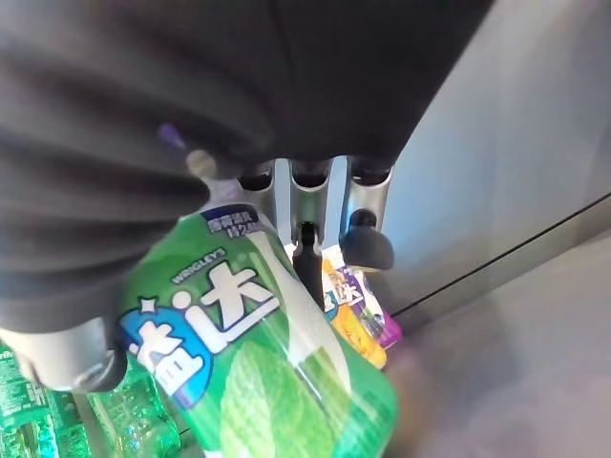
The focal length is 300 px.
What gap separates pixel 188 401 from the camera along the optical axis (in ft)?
0.287

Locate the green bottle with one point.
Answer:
[262,372]

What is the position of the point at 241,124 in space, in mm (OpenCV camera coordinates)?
(-12, -28, 70)

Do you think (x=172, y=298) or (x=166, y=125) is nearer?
(x=166, y=125)

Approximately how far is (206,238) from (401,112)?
0.234 ft

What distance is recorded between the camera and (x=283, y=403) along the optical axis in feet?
0.287

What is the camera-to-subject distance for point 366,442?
0.278 feet

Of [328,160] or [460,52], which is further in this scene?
[328,160]

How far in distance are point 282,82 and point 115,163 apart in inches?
1.59

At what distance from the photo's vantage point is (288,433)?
84mm

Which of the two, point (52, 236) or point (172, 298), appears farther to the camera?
point (172, 298)

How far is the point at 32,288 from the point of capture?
0.233 feet

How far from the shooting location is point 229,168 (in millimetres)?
84

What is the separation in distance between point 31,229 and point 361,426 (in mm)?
95

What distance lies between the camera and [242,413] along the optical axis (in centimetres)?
8.7

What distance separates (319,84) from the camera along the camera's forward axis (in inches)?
2.75

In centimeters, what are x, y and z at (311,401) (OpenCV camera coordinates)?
(0.6, 4.5, 8.7)
